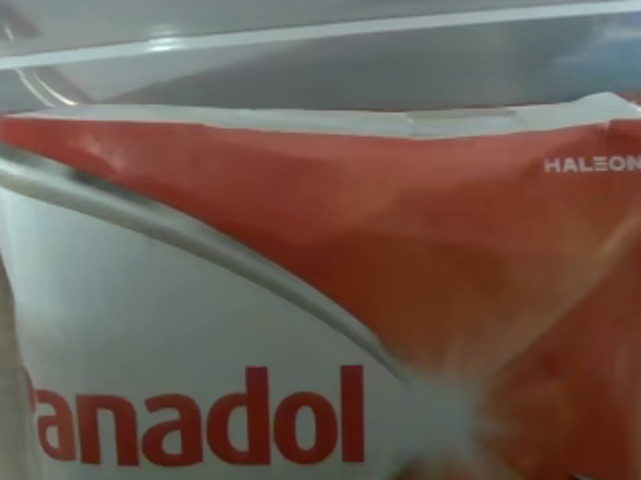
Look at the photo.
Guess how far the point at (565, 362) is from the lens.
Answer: Approx. 6.0 cm.
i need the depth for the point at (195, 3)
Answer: Approx. 13.3 cm.
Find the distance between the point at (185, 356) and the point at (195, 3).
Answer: Approx. 9.5 cm.
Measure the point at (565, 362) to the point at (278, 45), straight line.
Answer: Approx. 9.5 cm.
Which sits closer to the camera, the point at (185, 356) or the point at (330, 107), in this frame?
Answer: The point at (185, 356).
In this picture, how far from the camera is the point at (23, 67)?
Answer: Approx. 13.3 cm.
